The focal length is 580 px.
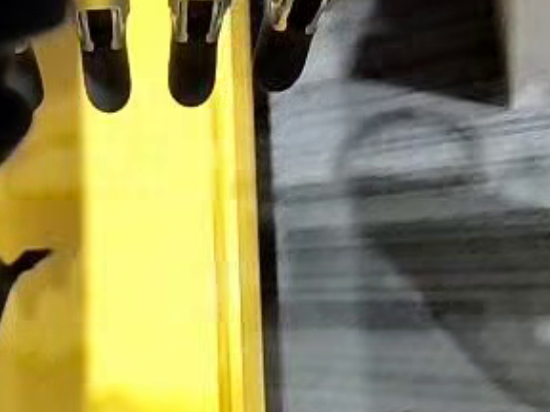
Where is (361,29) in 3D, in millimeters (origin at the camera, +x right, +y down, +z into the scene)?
(78, -165, 564)

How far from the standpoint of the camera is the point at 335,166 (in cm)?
57.1

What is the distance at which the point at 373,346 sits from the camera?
1.835 ft

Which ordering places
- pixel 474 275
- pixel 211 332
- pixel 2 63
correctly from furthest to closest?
pixel 474 275, pixel 211 332, pixel 2 63

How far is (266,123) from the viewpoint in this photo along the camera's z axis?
589mm

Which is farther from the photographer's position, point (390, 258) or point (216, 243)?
point (390, 258)

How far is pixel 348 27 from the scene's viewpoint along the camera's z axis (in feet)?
1.855

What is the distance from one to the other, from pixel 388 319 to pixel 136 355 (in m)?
0.256

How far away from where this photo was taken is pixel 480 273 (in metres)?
0.541

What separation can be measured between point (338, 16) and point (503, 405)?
1.215ft

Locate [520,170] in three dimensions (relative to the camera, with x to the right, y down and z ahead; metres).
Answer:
(0.198, -0.030, 0.534)

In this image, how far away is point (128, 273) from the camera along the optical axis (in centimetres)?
39.3

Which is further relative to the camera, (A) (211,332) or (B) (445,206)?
(B) (445,206)

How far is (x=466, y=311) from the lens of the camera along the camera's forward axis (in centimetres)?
54.3

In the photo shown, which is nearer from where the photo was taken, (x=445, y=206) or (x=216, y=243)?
(x=216, y=243)

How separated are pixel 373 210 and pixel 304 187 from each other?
66mm

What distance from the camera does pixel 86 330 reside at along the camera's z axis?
40.0cm

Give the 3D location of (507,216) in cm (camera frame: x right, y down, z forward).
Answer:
(18.9, 0.8, 53.7)

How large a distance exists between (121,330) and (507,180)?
0.347m

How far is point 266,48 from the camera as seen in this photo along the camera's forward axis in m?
0.146

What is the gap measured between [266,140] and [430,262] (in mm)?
187

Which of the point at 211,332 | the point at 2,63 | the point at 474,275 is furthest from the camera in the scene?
the point at 474,275

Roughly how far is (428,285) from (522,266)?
7.3cm
